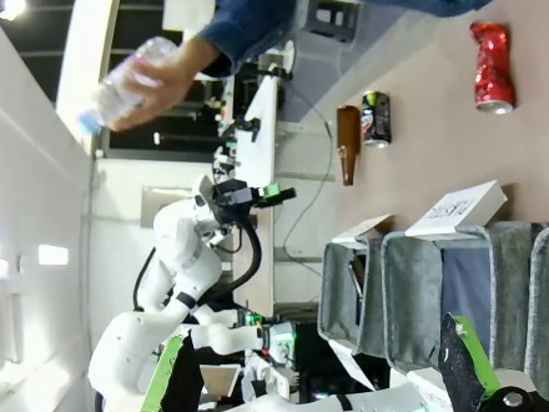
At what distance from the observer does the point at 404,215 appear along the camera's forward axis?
0.85 meters

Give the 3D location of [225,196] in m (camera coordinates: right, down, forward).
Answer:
(-0.108, -0.021, 0.994)

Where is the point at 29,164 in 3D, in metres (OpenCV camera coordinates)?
(-2.070, -0.372, 3.450)

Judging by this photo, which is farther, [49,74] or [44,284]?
[49,74]

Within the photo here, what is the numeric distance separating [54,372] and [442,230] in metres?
4.15

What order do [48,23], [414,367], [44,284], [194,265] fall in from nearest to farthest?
1. [414,367]
2. [194,265]
3. [44,284]
4. [48,23]

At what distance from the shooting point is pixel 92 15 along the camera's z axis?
587.8 centimetres

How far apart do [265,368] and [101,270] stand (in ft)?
13.26

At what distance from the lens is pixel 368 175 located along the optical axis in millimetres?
1014

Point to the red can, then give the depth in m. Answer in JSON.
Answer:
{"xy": [493, 69], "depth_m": 0.543}

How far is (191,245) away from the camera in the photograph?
3.335 ft

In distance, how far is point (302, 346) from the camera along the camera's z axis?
6.679 ft

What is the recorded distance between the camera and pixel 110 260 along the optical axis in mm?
5645

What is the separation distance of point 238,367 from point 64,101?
4733 mm

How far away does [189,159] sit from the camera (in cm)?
601.1

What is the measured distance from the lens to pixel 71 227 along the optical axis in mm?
4896

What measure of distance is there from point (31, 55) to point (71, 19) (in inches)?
30.80

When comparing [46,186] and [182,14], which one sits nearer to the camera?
[46,186]
